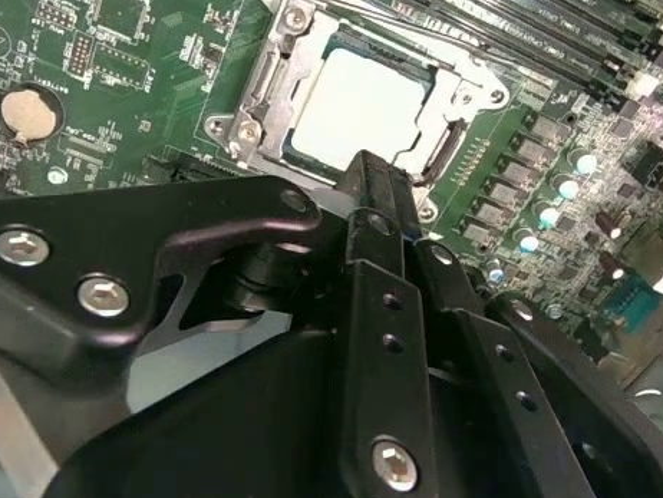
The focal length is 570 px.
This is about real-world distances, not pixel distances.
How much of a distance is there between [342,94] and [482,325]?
133mm

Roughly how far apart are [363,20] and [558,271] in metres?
0.147

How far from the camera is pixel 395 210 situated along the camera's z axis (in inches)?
5.48

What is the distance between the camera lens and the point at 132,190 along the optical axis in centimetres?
9.0

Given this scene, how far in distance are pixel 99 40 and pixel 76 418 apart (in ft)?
0.586

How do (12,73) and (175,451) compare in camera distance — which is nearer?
(175,451)

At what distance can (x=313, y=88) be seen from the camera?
0.686 feet

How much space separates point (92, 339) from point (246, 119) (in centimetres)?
16.4

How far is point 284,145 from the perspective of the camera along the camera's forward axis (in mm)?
224

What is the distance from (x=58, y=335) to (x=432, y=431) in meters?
0.046

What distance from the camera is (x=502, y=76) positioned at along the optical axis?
8.48 inches

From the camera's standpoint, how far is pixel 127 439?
6.2 cm

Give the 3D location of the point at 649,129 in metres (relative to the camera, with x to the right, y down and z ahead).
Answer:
(0.131, -0.049, 0.228)

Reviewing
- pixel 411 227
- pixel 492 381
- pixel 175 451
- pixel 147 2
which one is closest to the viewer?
pixel 175 451

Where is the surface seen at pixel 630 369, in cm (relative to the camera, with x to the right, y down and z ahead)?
(13.8, 5.5, 26.2)

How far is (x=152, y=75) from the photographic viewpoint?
0.213m

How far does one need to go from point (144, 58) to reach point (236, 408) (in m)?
0.177

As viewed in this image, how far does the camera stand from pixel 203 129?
0.740 feet

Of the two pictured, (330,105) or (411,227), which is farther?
(330,105)

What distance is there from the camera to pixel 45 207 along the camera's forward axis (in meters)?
0.078

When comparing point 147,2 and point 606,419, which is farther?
point 147,2

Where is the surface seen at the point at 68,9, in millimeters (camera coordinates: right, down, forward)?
(-96, -87, 200)

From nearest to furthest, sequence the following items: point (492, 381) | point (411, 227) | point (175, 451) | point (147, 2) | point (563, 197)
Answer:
point (175, 451)
point (492, 381)
point (411, 227)
point (147, 2)
point (563, 197)
